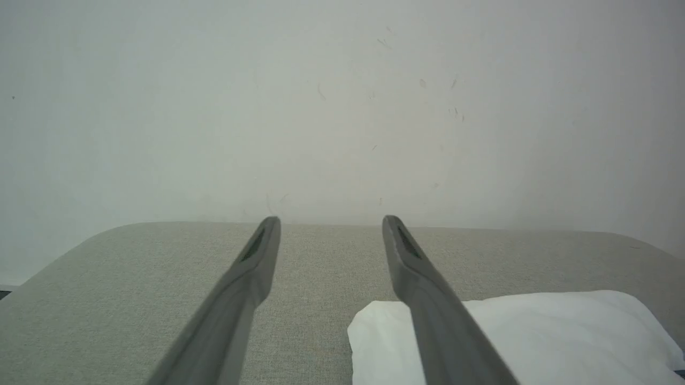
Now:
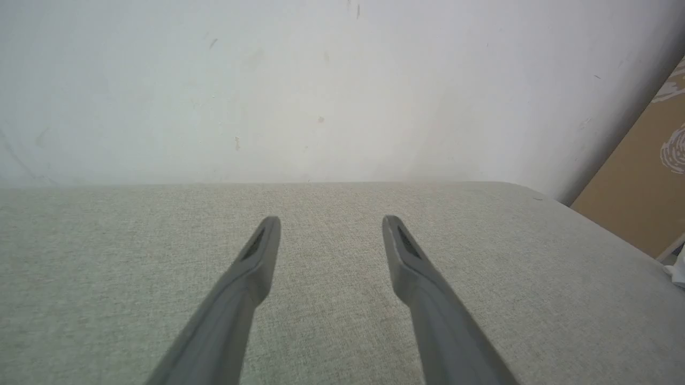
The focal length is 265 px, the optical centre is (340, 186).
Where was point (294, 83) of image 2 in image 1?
[420, 157]
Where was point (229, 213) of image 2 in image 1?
hidden
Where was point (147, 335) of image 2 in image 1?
[377, 276]
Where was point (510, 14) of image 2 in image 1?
[594, 88]
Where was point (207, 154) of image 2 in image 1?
[364, 202]
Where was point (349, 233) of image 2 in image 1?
[463, 250]
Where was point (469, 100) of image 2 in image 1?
[566, 156]
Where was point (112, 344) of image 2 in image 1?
[365, 277]
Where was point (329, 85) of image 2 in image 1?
[444, 156]
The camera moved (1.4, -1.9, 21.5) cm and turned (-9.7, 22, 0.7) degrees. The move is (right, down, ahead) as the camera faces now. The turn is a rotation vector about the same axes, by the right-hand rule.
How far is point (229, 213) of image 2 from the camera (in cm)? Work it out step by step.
In image 1: hidden, so can't triangulate
Depth by eye ~ 24.0 cm
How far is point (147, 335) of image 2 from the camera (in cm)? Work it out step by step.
In image 1: (377, 276)
Lens distortion: small
With the camera's turn undone = (377, 276) rotated by (9.7, -22, -0.7) degrees = (275, 229)
Disparity in x = 275 - 147 = 128 px
Pixels from centre = 275 - 340 = -65 px
Depth = (focal length * move right - pixels from centre * move ahead) / disparity = (265 * 1.4 - (-65) * 21.5) / 128 = (371 - (-1397.5)) / 128 = 1768.5 / 128 = 13.8 cm
